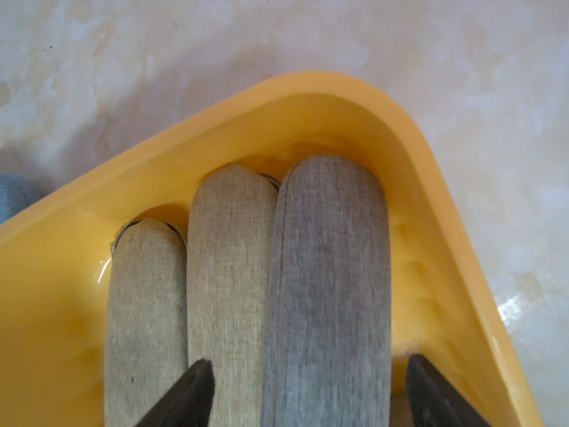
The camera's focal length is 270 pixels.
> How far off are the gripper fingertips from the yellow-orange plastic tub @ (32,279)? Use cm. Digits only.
18.5
